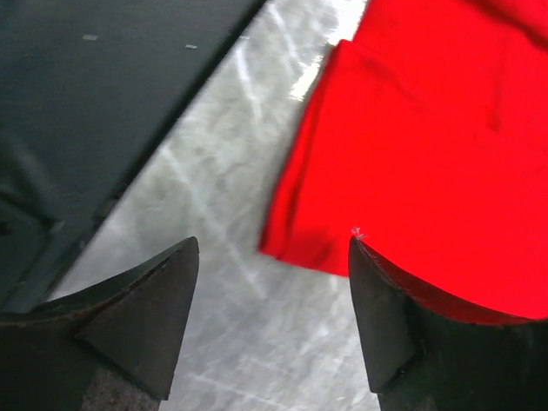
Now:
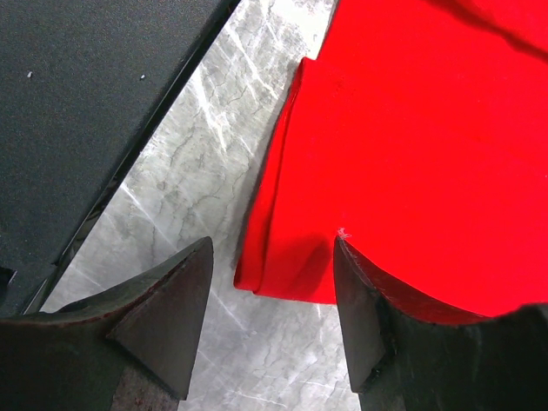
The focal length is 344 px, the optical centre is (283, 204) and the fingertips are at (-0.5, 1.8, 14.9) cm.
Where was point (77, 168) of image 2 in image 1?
[125, 127]
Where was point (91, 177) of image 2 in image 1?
[136, 138]
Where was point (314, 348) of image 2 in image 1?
[327, 321]
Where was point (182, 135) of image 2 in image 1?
[220, 105]
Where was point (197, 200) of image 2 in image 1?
[230, 167]
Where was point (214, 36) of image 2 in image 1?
[257, 12]
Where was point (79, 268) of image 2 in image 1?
[114, 226]
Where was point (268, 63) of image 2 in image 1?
[306, 43]
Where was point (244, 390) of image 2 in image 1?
[258, 357]
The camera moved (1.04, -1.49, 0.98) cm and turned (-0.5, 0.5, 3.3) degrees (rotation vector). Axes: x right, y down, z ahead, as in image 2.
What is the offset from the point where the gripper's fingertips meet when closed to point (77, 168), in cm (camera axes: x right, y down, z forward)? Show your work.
In image 1: (125, 127)
Lens distortion: small
With the camera's turn undone = (125, 127) rotated by (0.5, -0.5, -3.3) degrees = (117, 133)
Disparity in x = 117 − 77 = 40 px
Pixels from centre = 117 − 283 = -166 px
Depth = (focal length × move right − pixels from centre × move ahead) / disparity = (344 × 1.04 − (-166) × 0.98) / 40 = (357.76 − (-162.68)) / 40 = 520.44 / 40 = 13.0 cm
Right of the camera = (x − centre x) × depth / focal length = (77 − 283) × 13.0 / 344 = -7.8 cm
Down from the camera = (y − centre y) × depth / focal length = (168 − 204) × 13.0 / 344 = -1.4 cm
Offset = (right, down, depth) − fingertips = (-7.8, -1.4, 13.0) − (-0.5, 1.8, 14.9) = (-7.3, -3.2, -1.9) cm
If I closed now, would that point be between the fingertips? no
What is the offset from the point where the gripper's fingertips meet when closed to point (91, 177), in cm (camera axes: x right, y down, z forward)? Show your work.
In image 1: (136, 138)
Lens distortion: small
With the camera's turn undone = (136, 138) rotated by (0.5, -0.5, -3.3) degrees = (129, 143)
Disparity in x = 129 − 91 = 38 px
Pixels from centre = 129 − 283 = -154 px
Depth = (focal length × move right − pixels from centre × move ahead) / disparity = (344 × 1.04 − (-154) × 0.98) / 38 = (357.76 − (-150.92)) / 38 = 508.68 / 38 = 13.4 cm
Right of the camera = (x − centre x) × depth / focal length = (91 − 283) × 13.4 / 344 = -7.5 cm
Down from the camera = (y − centre y) × depth / focal length = (177 − 204) × 13.4 / 344 = -1.1 cm
Offset = (right, down, depth) − fingertips = (-7.5, -1.1, 13.4) − (-0.5, 1.8, 14.9) = (-7.0, -2.9, -1.5) cm
If I closed now, would that point be between the fingertips? no
